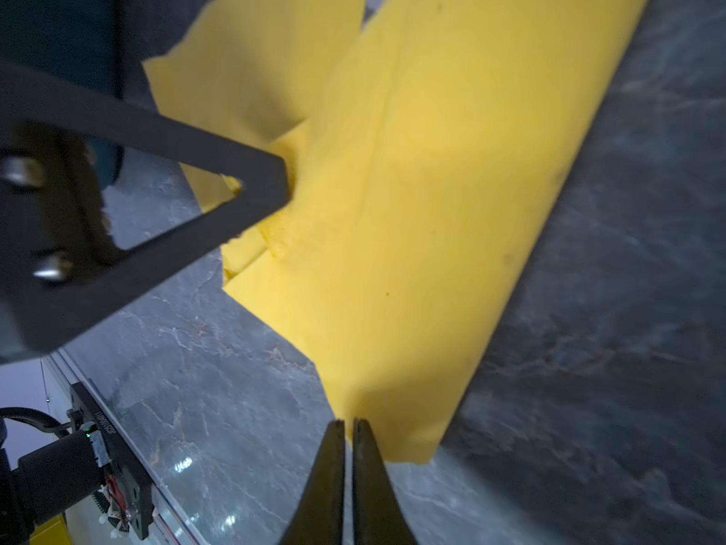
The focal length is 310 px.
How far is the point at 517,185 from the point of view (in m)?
0.074

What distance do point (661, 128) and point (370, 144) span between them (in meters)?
0.061

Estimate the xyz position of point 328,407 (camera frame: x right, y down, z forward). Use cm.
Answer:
(-1.4, 5.2, 12.8)

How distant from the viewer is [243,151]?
8.8 centimetres

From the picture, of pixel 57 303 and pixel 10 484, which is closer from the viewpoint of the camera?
pixel 57 303

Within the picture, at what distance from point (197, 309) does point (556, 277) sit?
0.175 meters

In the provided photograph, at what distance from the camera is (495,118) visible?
0.069m

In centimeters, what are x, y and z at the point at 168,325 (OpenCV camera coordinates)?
(-13.2, 3.3, 20.1)

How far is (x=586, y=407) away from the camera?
79 millimetres

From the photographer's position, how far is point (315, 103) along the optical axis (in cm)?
9.6

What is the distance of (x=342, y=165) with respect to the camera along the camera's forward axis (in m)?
0.092

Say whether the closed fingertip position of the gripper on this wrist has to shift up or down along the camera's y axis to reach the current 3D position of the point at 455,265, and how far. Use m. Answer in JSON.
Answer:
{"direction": "up", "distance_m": 0.049}

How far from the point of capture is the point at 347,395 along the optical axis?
113 mm

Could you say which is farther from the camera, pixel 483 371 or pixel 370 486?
pixel 483 371

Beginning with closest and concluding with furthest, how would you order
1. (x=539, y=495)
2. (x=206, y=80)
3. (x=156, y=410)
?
(x=539, y=495)
(x=206, y=80)
(x=156, y=410)

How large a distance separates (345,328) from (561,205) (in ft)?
0.234

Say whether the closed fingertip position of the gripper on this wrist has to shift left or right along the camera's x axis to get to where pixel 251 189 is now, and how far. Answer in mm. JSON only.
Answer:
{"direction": "left", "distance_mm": 28}

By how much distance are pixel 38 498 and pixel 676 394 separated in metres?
0.430

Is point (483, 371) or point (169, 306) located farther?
point (169, 306)

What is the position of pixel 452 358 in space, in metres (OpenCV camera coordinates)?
(0.026, 0.023, 0.093)

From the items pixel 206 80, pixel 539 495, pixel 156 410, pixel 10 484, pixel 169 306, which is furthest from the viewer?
pixel 10 484

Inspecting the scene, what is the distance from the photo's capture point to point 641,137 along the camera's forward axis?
64mm

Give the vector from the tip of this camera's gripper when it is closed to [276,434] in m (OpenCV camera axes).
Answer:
(-0.037, 0.027, 0.056)

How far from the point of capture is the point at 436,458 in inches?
4.12

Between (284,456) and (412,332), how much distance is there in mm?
102

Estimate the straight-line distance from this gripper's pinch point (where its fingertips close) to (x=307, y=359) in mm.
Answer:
41

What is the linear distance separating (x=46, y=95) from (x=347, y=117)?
7.1 centimetres
